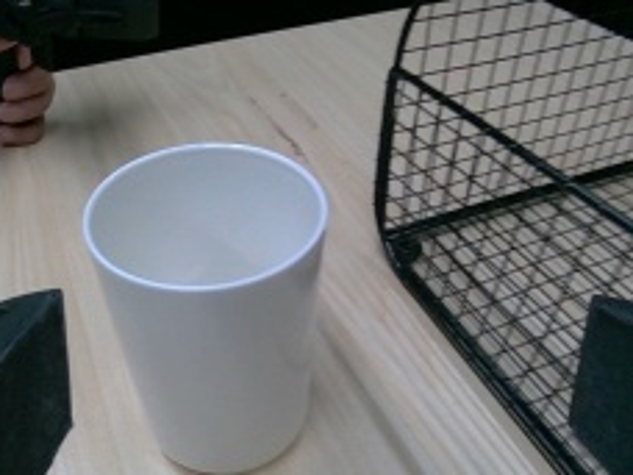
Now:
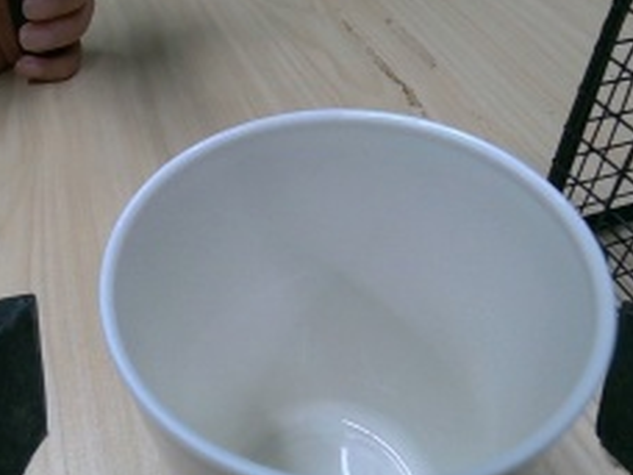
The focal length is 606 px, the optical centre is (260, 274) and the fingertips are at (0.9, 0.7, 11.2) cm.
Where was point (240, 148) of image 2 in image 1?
[154, 161]
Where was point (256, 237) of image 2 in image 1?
[167, 217]
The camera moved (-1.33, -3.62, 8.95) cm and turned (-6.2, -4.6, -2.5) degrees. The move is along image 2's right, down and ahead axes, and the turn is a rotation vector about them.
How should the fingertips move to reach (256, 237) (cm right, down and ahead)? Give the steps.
In image 1: (167, 217)
Lens distortion: small
Without the rotation = (167, 217) rotated by (6.2, 4.6, 2.5) degrees = (219, 148)
Shift in y = 148 - 237 = -89 px
Pixels from centre = 148 - 274 = -126 px
Depth = (focal length · move down - pixels from centre · move ahead) / shift = (606 · (-3.62) - (-126) · 8.95) / (-89) = (-2193.72 - (-1127.7)) / (-89) = -1066.02 / (-89) = 12.0 cm
Right of the camera = (x - centre x) · depth / focal length = (256 - 260) · 12.0 / 606 = -0.1 cm
Down from the camera = (y - centre y) · depth / focal length = (237 - 274) · 12.0 / 606 = -0.7 cm
From the fingertips = (right, down, depth) - fingertips = (-0.1, -0.7, 12.0) - (0.9, 0.7, 11.2) = (-1.0, -1.4, 0.8) cm
Between the fingers? maybe
